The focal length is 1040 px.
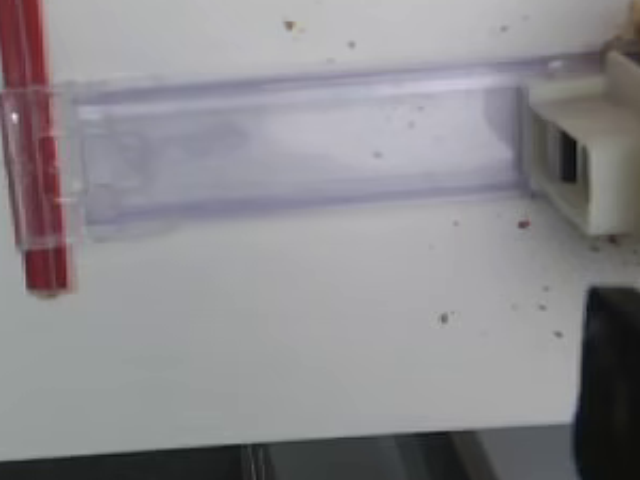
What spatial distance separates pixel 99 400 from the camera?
273 millimetres

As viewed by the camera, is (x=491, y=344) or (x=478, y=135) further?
(x=491, y=344)

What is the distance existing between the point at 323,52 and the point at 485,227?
61 millimetres

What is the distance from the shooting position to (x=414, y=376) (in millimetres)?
279

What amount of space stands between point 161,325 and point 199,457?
0.936 meters

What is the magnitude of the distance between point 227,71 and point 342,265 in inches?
2.28

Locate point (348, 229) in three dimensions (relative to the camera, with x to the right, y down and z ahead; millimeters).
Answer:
(7, -3, 261)

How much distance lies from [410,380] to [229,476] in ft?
3.085

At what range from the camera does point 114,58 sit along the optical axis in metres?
0.238

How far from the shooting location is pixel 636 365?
0.355 feet

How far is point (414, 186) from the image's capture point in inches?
10.15

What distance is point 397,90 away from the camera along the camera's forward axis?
24.8 cm

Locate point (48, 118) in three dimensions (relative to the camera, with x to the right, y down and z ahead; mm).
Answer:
(-64, -28, 242)

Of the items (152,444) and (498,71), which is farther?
(152,444)

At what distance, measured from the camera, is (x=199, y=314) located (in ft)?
0.874

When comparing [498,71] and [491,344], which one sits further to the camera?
[491,344]

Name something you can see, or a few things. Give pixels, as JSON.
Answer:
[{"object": "clear rail", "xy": [282, 148]}]

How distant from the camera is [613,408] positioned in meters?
0.115
